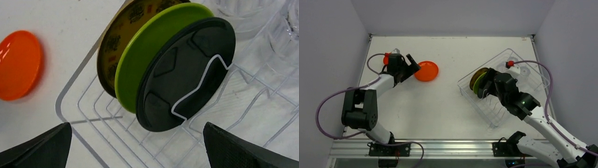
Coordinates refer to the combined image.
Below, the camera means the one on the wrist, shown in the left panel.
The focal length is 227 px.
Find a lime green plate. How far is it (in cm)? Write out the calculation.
Position in the image: (145, 47)
Opposite edges: (116, 96), (192, 2)
Apparent span = sqrt((192 - 116)**2 + (96 - 2)**2) = 121 px
Real span ~ 12.4 cm
Depth = focal length * real span / apparent span = 227 * 12.4 / 121 = 23.3 cm
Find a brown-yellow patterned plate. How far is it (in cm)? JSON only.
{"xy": [116, 41], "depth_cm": 25.8}
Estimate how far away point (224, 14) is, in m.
0.270
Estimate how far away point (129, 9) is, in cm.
23.7
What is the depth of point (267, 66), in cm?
29.5
